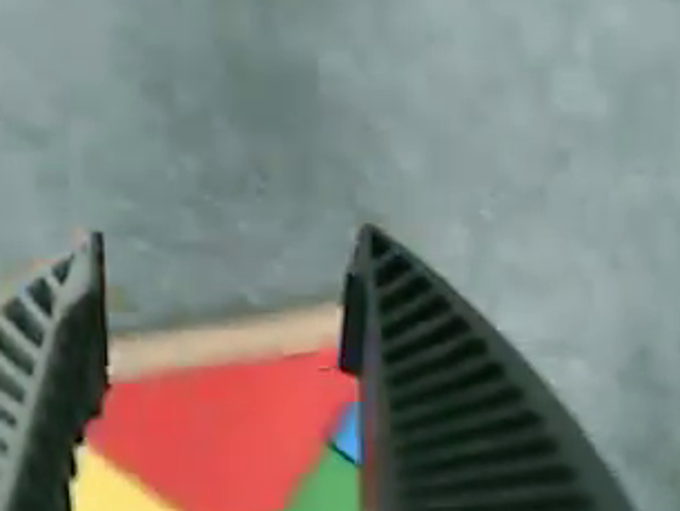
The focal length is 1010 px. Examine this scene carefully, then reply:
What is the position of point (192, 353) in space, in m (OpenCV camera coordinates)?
(-0.035, 0.024, 0.244)

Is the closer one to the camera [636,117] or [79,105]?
[79,105]

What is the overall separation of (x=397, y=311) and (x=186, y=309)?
0.145 m

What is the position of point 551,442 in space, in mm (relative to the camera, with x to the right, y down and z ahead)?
(18, 16, 96)

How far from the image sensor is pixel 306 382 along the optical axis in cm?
25.3

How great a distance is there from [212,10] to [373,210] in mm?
67

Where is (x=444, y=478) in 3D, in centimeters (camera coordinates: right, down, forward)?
(0.9, 1.9, 9.2)

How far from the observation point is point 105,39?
248mm

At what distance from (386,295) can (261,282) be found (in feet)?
0.469

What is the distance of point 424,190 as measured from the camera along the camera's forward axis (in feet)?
0.889

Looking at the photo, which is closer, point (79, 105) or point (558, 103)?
point (79, 105)

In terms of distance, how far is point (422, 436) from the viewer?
0.097 m

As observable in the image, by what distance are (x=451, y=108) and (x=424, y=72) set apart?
0.012 meters

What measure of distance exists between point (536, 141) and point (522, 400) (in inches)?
7.40

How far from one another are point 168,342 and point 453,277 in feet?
0.255

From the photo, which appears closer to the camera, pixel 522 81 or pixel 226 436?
pixel 226 436

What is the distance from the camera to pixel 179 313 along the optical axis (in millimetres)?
252

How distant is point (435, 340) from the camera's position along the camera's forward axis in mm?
111

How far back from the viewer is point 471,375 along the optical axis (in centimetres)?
10.4

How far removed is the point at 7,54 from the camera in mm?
240

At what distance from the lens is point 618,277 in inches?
11.28
